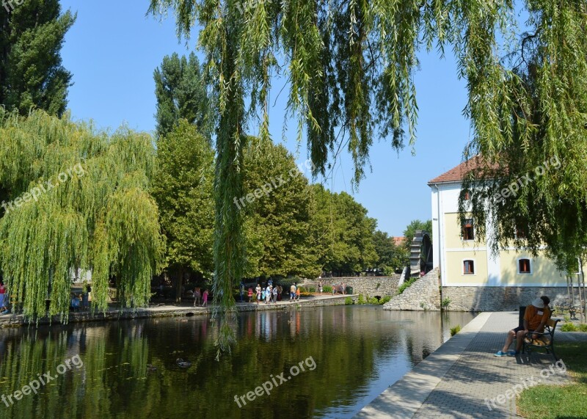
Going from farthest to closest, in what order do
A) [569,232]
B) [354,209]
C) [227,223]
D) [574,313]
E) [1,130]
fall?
[354,209], [574,313], [1,130], [569,232], [227,223]

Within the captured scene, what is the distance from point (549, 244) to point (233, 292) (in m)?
7.80

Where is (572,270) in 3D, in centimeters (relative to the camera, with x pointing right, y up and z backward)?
(907, -198, -1702)

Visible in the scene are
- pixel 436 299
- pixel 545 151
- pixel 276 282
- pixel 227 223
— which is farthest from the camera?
pixel 276 282

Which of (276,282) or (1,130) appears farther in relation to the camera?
(276,282)

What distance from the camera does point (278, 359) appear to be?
1444 cm

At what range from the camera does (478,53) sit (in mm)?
6348

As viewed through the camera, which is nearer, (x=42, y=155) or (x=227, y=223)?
(x=227, y=223)

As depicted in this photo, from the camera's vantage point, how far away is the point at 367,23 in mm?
5750

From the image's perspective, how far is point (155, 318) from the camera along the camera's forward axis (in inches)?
1074

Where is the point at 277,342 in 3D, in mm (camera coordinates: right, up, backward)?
(-550, -4631, -18266)

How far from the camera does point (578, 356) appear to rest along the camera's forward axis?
37.8ft

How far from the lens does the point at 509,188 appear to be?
10.4m

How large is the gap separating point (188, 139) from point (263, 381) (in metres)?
24.7

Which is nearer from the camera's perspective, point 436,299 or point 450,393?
point 450,393

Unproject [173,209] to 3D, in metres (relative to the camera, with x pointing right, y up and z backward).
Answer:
(-7.51, 0.00, -32.78)

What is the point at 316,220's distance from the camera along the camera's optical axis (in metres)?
46.7

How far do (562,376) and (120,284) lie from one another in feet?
59.1

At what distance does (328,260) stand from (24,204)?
4165cm

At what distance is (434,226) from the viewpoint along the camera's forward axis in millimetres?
35438

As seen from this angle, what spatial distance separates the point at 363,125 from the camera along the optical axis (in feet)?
22.5

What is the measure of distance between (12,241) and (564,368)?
57.6ft

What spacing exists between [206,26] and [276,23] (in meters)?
0.89
